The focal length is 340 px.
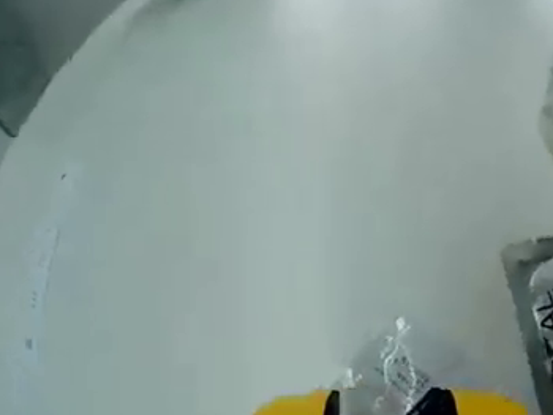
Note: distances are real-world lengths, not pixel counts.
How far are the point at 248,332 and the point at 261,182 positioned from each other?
9.1cm

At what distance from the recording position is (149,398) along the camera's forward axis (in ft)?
0.539

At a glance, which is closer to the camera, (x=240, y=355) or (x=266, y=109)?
(x=240, y=355)

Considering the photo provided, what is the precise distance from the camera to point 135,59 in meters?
0.475

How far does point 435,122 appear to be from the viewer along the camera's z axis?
18.6cm

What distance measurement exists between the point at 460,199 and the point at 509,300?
5.9cm

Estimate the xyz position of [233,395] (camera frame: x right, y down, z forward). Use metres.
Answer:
(-0.027, 0.090, 0.147)

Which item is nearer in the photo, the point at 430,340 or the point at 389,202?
the point at 430,340

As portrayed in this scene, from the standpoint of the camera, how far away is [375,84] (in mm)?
224

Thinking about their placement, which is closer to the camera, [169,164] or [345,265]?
[345,265]

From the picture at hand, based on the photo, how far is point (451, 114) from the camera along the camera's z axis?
18.5 cm

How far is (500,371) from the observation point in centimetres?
10.4

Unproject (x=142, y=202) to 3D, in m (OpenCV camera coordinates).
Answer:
(-0.107, -0.006, 0.250)

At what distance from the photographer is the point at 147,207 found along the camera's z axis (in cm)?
24.4

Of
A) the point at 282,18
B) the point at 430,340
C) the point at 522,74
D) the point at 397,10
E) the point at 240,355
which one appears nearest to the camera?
the point at 430,340

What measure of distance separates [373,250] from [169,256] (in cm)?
12.9

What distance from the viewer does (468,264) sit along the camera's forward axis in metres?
0.134

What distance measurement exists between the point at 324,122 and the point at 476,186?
0.353ft

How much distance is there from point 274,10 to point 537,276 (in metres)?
0.402

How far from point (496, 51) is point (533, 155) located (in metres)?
0.117

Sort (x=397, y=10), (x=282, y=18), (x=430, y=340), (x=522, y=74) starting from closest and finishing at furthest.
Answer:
(x=430, y=340) → (x=522, y=74) → (x=397, y=10) → (x=282, y=18)

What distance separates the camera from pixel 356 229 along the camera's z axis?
0.549 ft

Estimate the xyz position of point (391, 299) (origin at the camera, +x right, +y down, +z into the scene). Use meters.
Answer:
(0.051, 0.042, 0.142)
